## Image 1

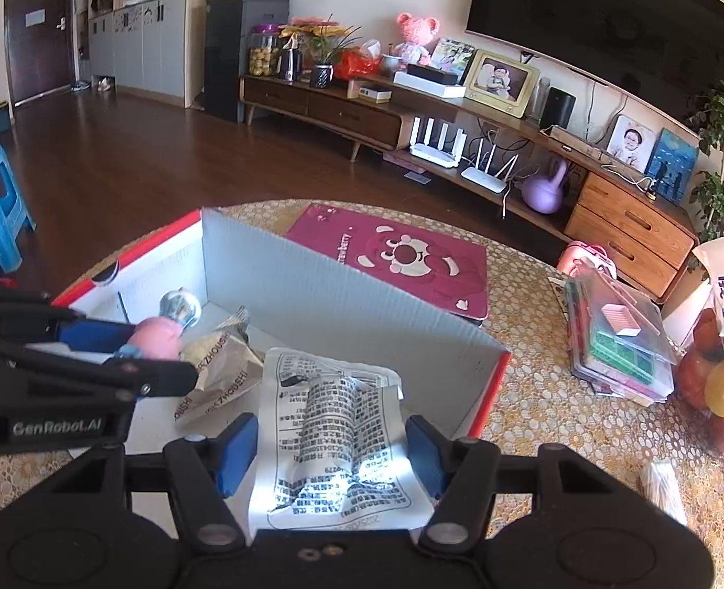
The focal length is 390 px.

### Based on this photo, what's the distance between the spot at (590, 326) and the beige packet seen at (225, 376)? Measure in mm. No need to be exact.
387

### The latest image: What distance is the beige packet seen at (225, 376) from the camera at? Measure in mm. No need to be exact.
281

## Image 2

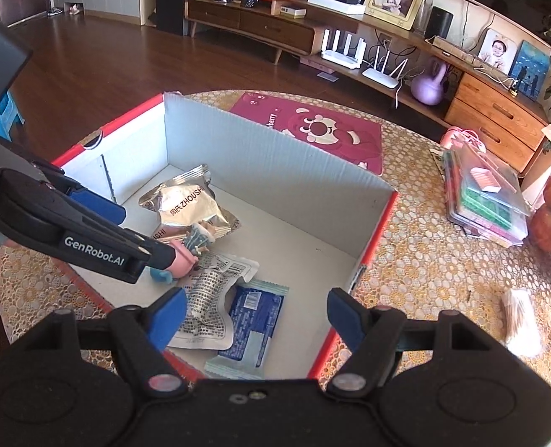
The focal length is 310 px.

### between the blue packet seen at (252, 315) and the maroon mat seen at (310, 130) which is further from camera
maroon mat

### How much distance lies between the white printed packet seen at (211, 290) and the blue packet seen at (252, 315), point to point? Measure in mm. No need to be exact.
43

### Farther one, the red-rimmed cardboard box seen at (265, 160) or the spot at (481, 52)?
spot at (481, 52)

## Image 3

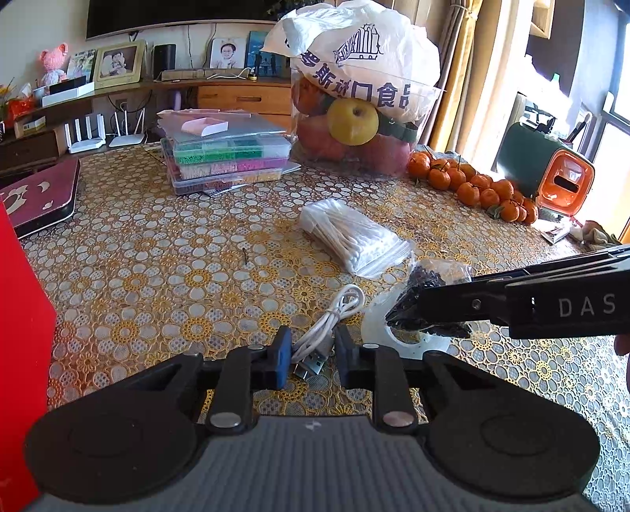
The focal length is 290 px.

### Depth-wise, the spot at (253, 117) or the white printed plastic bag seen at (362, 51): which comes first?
white printed plastic bag seen at (362, 51)

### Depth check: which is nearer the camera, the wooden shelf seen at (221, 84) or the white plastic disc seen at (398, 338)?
white plastic disc

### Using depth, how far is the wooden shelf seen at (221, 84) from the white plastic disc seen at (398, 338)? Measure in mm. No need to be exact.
1429

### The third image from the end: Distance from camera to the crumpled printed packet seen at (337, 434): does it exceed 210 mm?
Nope

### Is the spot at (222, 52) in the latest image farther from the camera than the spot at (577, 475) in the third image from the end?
Yep

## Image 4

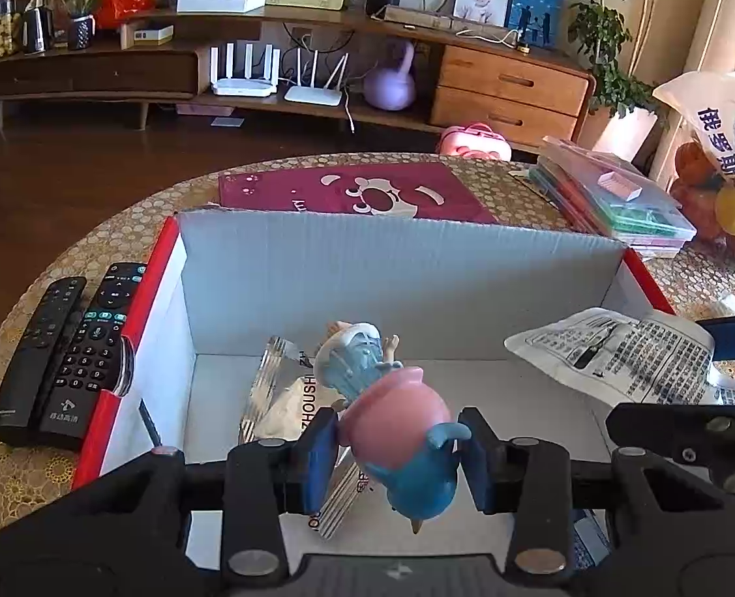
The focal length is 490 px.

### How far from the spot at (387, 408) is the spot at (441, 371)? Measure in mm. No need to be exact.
196

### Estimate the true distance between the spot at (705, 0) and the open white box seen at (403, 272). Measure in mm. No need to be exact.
1838

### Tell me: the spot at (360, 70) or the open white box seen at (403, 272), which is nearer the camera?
open white box seen at (403, 272)

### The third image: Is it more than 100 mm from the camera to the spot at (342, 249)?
Yep

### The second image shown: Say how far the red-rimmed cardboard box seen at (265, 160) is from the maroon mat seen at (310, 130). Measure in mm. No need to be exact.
181

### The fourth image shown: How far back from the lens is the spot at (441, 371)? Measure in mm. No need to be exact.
329

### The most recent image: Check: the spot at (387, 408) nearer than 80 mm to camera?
Nope

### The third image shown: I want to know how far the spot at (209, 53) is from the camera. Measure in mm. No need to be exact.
1295

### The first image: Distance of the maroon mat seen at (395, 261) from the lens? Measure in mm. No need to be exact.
462

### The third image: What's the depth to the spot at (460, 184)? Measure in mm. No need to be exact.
406

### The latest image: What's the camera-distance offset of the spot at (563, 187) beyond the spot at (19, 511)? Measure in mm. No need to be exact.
335

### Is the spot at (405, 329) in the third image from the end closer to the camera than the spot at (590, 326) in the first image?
Yep

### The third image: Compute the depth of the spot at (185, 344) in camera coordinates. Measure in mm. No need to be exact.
160

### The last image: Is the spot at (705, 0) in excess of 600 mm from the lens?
Yep

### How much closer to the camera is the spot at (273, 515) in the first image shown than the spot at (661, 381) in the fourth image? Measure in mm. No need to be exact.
50

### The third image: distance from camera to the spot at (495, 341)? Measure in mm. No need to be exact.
193

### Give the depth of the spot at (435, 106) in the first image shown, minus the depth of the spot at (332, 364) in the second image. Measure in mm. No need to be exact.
1410

